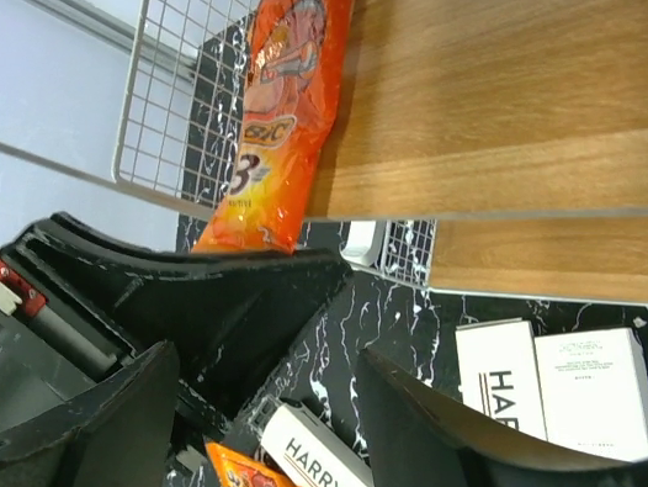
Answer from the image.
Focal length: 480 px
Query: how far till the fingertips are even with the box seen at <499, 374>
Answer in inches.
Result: 4.2 in.
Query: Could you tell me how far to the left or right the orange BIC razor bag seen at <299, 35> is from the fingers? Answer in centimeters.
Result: Right 1.7 cm.
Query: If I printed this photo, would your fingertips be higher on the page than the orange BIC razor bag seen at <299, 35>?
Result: No.
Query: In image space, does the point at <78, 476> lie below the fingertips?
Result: Yes.
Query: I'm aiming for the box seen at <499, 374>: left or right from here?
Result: Right.
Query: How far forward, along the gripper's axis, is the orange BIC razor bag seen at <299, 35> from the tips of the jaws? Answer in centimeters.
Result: 14.8 cm.
